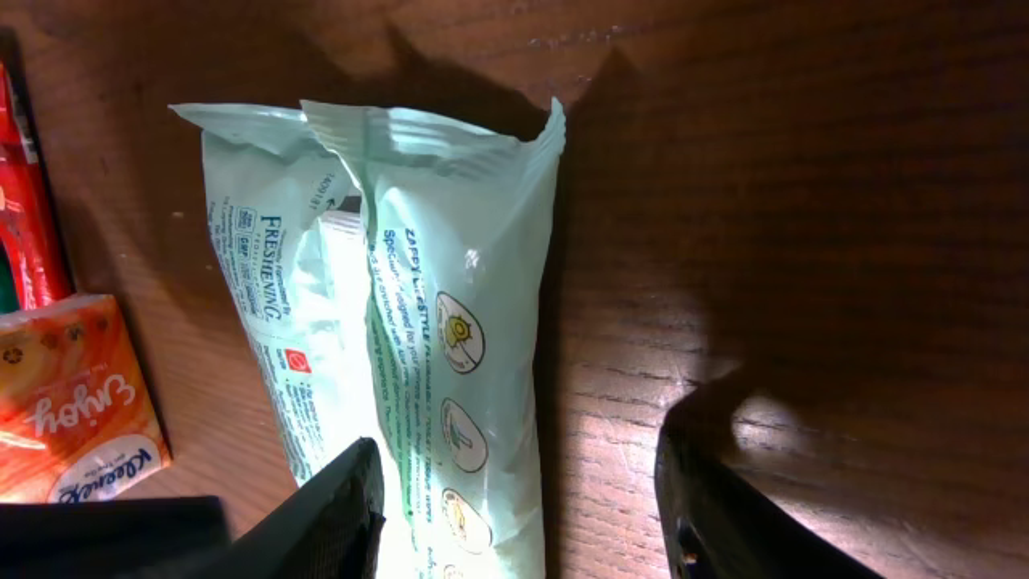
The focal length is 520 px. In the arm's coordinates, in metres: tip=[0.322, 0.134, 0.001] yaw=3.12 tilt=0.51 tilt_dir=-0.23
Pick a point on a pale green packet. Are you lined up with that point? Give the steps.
Pale green packet: pixel (455, 182)
Going straight down, the gripper lands at: (508, 478)
Offset right in the picture ~ -0.007 m
Offset up in the picture ~ 0.053 m
Picture right, in the arm's axes = (cos(yaw), sin(yaw)) = (cos(3.12), sin(3.12)) = (-1.000, 0.022)
Picture up, in the arm's axes = (-sin(yaw), cos(yaw)) = (-0.022, -1.000)
Move = offset right * picture right + offset up * picture up = -0.007 * (-1.000, 0.022) + 0.053 * (-0.022, -1.000) = (0.006, -0.053) m
New position = tip + move = (0.322, 0.134) + (0.006, -0.053) = (0.328, 0.081) m
Distance to move = sqrt(0.006**2 + (-0.053)**2) = 0.053 m
Lined up (within 0.02 m)? 0.053 >= 0.02, so no
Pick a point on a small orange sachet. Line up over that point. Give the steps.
Small orange sachet: pixel (84, 447)
Going straight down, the gripper lands at: (508, 478)
Offset right in the picture ~ -0.163 m
Offset up in the picture ~ -0.047 m (measured in the arm's xy plane; from this camera angle, the point appears above the landing spot)
Picture right, in the arm's axes = (cos(yaw), sin(yaw)) = (cos(3.12), sin(3.12)) = (-1.000, 0.022)
Picture up, in the arm's axes = (-sin(yaw), cos(yaw)) = (-0.022, -1.000)
Move = offset right * picture right + offset up * picture up = -0.163 * (-1.000, 0.022) + (-0.047) * (-0.022, -1.000) = (0.164, 0.043) m
New position = tip + move = (0.322, 0.134) + (0.164, 0.043) = (0.486, 0.177) m
Distance to move = sqrt(0.164**2 + 0.043**2) = 0.170 m
Already lined up (within 0.02 m)? 0.170 >= 0.02, so no
